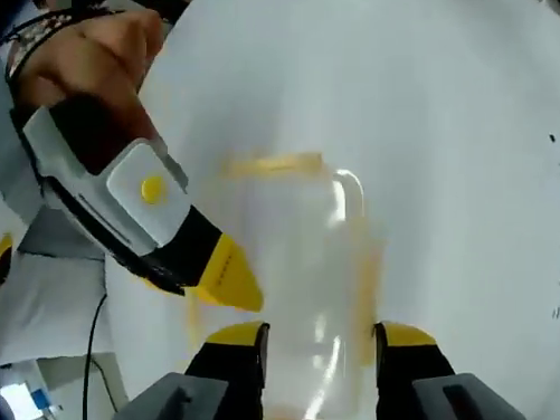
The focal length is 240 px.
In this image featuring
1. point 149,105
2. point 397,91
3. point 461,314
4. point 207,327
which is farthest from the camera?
point 149,105

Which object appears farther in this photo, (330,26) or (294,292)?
(330,26)

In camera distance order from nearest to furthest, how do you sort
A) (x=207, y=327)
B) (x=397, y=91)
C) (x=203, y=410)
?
(x=203, y=410) → (x=397, y=91) → (x=207, y=327)

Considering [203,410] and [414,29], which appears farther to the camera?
[414,29]

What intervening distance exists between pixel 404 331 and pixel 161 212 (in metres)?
0.109

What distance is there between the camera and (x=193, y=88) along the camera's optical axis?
26.2 cm

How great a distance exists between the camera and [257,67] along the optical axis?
0.238 m

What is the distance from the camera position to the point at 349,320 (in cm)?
17.6

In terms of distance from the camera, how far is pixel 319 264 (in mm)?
190

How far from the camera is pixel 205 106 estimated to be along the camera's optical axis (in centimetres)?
25.0

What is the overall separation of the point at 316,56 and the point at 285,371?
322 millimetres

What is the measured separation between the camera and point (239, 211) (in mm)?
217

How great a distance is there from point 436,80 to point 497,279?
0.207m

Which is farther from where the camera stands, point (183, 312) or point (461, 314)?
point (183, 312)

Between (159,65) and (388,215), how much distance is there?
40.2cm

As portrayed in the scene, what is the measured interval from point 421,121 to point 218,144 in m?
0.201

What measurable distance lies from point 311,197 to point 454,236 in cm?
12.9

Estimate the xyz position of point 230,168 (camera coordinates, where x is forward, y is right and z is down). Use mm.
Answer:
(226, -49, -41)

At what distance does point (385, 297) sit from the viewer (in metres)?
0.170

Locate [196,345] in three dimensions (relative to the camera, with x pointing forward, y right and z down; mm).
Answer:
(216, -97, 144)

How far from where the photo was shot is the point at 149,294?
243mm

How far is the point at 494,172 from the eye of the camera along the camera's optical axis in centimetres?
15.1

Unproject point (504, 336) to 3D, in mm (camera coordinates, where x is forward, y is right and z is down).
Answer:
(125, 212, 124)
